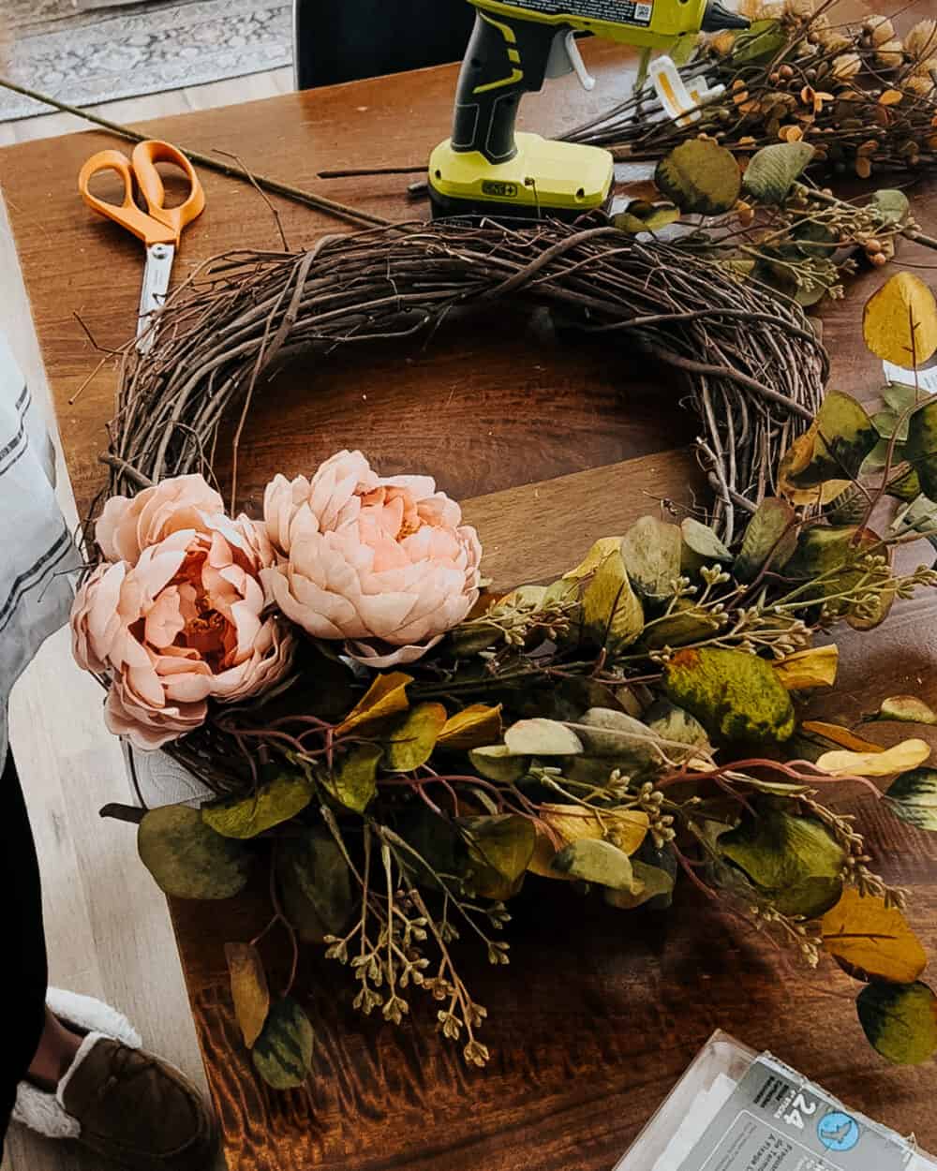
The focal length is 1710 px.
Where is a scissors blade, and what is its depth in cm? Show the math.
Position in the image: (154, 290)
Endpoints: (141, 352), (163, 244)
Apparent size = sqrt((163 - 141)^2 + (352 - 244)^2) = 110 px
Actual size ≈ 7.9 cm
Depth = focal length * actual size / apparent size = 1710 * 7.9 / 110 = 122.8 cm
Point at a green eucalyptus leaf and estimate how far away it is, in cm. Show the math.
Position in the image: (731, 694)
Endpoints: (668, 663), (793, 726)
Apparent size = sqrt((793 - 668)^2 + (726 - 663)^2) = 140 px
Actual size ≈ 7.2 cm
Depth = focal length * actual size / apparent size = 1710 * 7.2 / 140 = 87.9 cm
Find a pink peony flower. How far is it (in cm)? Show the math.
Position in the image: (177, 613)
Endpoints: (163, 744), (186, 477)
Apparent size = sqrt((186 - 163)^2 + (744 - 477)^2) = 268 px
Actual size ≈ 13.7 cm
Depth = focal length * actual size / apparent size = 1710 * 13.7 / 268 = 87.4 cm
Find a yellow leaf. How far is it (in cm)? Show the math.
Position in the image: (585, 827)
Endpoints: (534, 847), (647, 819)
Apparent size = sqrt((647 - 534)^2 + (847 - 819)^2) = 116 px
Actual size ≈ 6.0 cm
Depth = focal length * actual size / apparent size = 1710 * 6.0 / 116 = 88.4 cm
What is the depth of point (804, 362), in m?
1.148
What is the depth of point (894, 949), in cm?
86.2
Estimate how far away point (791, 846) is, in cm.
85.9
